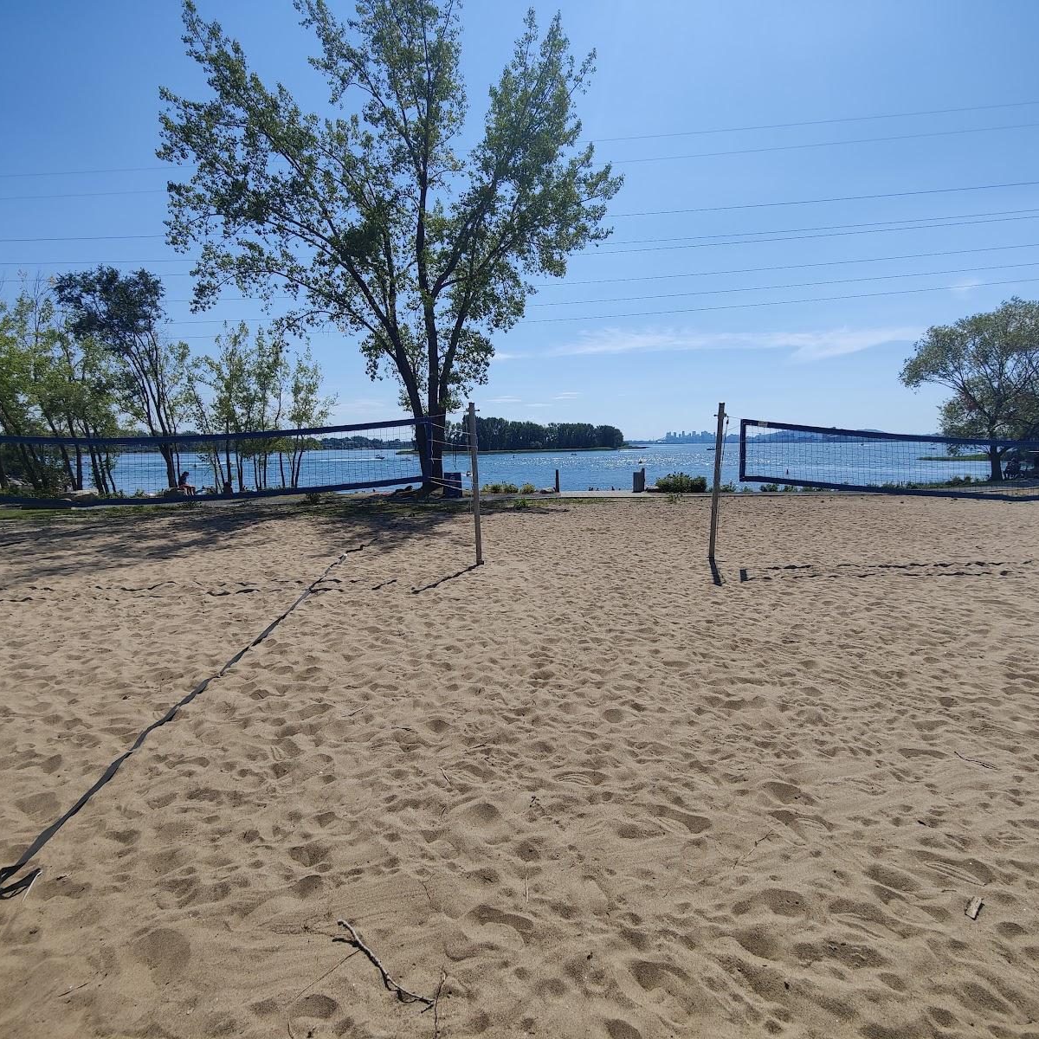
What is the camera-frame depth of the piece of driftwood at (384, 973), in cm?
185.9
